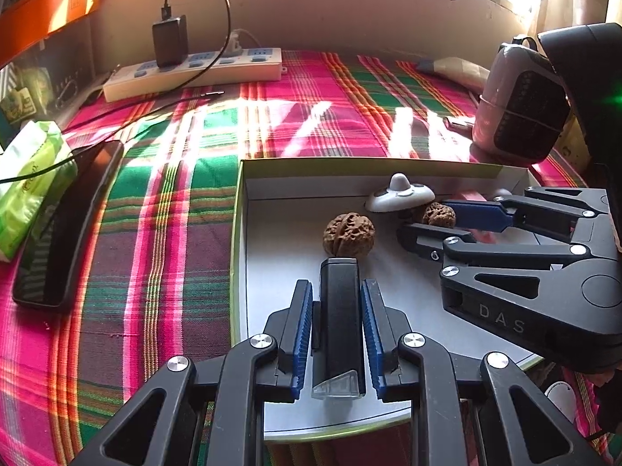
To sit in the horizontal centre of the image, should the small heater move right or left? left
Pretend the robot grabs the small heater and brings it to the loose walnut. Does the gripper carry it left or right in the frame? left
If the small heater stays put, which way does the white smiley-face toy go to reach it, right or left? right
